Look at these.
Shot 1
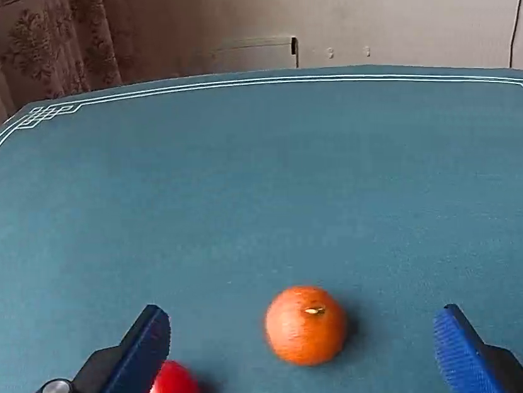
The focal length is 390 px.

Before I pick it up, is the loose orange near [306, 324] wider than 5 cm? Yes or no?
no
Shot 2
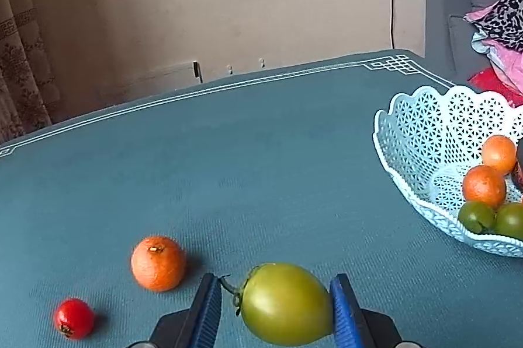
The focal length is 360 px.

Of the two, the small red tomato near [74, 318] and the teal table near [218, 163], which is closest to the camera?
the small red tomato
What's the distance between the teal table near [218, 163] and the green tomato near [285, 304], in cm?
roughly 26.5 cm
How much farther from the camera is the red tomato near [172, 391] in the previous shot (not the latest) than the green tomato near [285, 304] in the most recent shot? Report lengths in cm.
4.8 cm
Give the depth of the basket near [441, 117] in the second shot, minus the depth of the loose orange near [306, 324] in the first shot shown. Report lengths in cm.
15.6 cm
